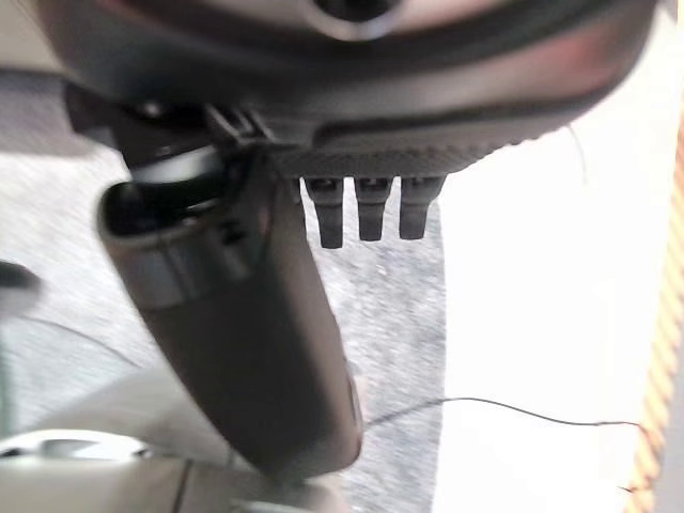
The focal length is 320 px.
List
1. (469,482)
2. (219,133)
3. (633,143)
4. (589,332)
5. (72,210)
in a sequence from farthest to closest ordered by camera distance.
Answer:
(633,143) > (589,332) > (469,482) > (72,210) > (219,133)

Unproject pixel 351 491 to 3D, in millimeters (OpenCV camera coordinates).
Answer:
(20, 387, 550)

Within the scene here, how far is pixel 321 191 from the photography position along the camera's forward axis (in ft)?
0.380

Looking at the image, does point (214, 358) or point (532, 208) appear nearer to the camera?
point (214, 358)

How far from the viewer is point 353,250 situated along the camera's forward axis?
60.8 cm

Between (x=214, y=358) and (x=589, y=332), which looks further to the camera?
(x=589, y=332)

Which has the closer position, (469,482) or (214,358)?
(214,358)

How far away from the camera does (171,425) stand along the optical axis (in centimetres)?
16.6

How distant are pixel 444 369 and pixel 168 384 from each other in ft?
1.725

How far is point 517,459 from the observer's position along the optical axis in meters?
0.620

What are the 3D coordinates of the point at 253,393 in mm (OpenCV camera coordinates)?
(-19, 29, 72)

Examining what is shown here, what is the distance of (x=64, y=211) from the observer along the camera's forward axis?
0.518 meters

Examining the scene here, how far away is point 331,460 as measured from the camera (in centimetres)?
9.3

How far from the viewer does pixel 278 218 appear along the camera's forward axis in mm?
63

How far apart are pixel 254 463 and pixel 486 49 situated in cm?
10.1

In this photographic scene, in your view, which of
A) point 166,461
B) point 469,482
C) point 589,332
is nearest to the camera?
point 166,461

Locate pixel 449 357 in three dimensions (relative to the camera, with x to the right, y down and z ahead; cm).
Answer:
(21.1, 17.8, 61.8)

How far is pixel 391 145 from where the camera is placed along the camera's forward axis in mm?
63

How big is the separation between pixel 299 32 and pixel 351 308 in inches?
22.14

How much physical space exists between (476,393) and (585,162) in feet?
1.942

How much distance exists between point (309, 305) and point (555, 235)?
79.7 centimetres

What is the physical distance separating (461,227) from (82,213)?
2.227ft

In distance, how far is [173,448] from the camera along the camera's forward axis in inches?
6.18
